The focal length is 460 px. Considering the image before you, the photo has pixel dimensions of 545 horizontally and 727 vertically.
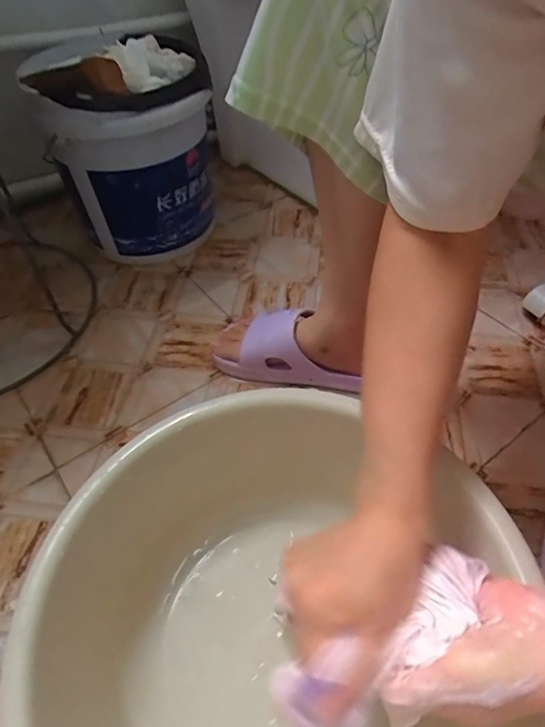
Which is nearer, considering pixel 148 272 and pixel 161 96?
pixel 161 96

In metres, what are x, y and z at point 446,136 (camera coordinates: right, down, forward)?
(0.100, -0.130, 0.264)

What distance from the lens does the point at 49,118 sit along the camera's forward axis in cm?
59.6

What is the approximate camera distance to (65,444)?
554 millimetres

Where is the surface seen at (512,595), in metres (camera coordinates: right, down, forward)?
(0.141, 0.136, 0.270)

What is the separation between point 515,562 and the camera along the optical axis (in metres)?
0.323

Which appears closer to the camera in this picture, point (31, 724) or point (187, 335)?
point (31, 724)

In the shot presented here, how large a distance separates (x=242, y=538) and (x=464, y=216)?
368 mm

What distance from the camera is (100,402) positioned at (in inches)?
23.15

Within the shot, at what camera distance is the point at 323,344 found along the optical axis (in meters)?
0.554

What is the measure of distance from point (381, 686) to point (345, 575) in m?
0.061

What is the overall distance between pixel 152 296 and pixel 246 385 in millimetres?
239

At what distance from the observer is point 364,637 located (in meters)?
0.260

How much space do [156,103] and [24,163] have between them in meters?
0.371

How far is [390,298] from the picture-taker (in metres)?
0.323

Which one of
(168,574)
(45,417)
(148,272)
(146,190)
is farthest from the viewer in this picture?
(148,272)

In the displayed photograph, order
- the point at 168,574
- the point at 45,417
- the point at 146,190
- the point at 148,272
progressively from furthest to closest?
the point at 148,272, the point at 146,190, the point at 45,417, the point at 168,574

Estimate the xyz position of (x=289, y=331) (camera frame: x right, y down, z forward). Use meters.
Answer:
(0.021, -0.039, 0.568)

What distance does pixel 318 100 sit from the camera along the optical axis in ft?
1.192

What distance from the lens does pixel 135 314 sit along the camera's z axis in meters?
0.696

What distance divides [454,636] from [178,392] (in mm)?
429

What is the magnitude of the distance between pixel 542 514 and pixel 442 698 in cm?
30.5

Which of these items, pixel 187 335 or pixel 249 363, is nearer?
pixel 249 363
